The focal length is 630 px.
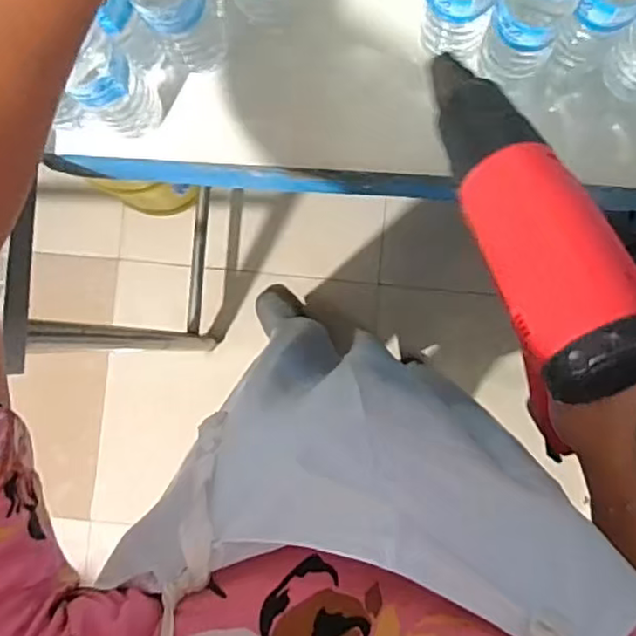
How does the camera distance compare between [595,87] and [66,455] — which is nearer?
[595,87]

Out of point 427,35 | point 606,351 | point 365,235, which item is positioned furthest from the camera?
point 365,235

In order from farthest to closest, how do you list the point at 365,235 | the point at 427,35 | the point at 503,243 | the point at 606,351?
the point at 365,235, the point at 427,35, the point at 503,243, the point at 606,351

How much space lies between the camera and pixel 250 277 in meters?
1.453

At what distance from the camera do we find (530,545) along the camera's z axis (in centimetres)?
29.2

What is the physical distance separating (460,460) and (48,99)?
297 millimetres

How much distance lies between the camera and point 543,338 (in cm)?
33.8

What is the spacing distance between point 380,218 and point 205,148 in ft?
2.787

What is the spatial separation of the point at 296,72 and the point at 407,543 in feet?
1.578

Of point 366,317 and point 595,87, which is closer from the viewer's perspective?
point 595,87

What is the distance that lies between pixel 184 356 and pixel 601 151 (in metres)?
1.085

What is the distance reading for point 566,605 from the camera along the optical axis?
26.3 centimetres

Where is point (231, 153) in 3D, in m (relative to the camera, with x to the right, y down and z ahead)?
(-0.079, -0.152, 0.596)

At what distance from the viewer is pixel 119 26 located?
0.521 m

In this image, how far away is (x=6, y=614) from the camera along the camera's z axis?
8.17 inches

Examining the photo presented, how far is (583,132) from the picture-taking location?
0.578m

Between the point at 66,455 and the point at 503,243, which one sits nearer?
the point at 503,243

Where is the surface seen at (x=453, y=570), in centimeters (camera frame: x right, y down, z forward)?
(5.6, 10.3, 25.2)

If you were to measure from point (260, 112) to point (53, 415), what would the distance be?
3.561 feet

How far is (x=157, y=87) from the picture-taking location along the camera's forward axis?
60.7 centimetres

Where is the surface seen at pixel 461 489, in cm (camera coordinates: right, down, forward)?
(7.6, 9.0, 32.3)

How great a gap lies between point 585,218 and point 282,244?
111.8 cm

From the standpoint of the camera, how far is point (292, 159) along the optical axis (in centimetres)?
59.9
